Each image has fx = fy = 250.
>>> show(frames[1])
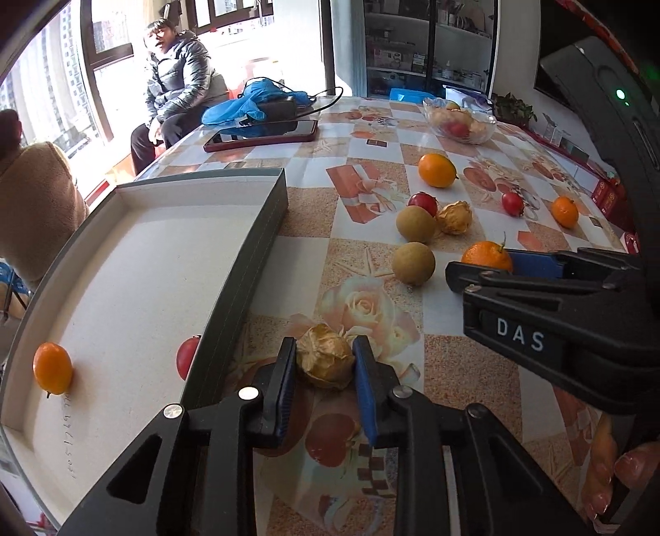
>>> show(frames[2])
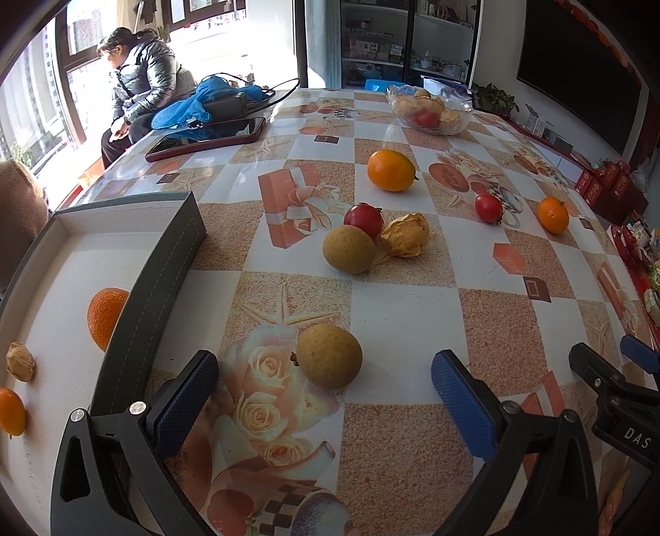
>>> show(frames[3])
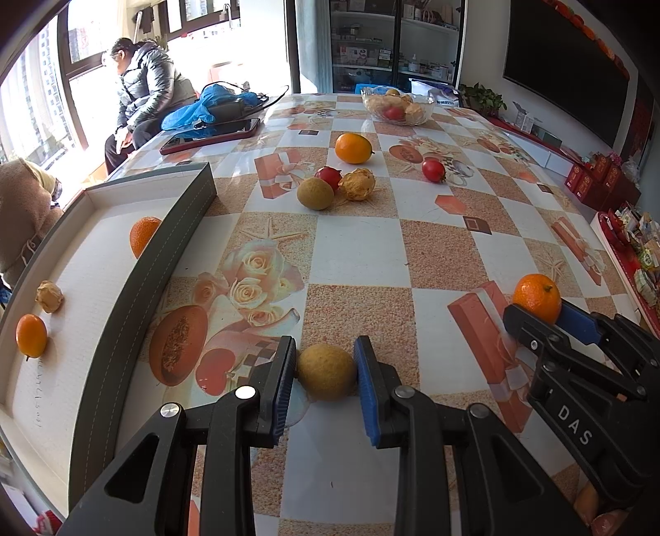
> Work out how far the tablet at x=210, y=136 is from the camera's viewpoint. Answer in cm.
Along the camera's viewing axis, the tablet at x=210, y=136 is 31 centimeters out.
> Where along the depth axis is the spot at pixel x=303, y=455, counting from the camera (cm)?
Along the camera's viewing axis, the spot at pixel x=303, y=455 is 10 centimeters out.
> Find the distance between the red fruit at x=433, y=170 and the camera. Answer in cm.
The distance between the lens and the red fruit at x=433, y=170 is 21 centimeters.
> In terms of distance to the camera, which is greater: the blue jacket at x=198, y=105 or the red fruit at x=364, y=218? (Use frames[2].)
Of the blue jacket at x=198, y=105 and the red fruit at x=364, y=218, the more distant from the viewpoint is the blue jacket.
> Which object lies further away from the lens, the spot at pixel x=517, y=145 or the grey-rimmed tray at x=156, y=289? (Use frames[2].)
Comparing the spot at pixel x=517, y=145 with the grey-rimmed tray at x=156, y=289, the object at greater depth is the spot at pixel x=517, y=145.
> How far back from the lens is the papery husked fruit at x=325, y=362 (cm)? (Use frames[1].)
The camera sees the papery husked fruit at x=325, y=362 at a depth of 10 centimeters.
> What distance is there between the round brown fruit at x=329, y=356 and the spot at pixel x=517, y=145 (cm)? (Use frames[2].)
The segment joining the round brown fruit at x=329, y=356 and the spot at pixel x=517, y=145 has a length of 48 centimeters.
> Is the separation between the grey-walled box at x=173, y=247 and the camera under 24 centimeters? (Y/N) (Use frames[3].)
Y
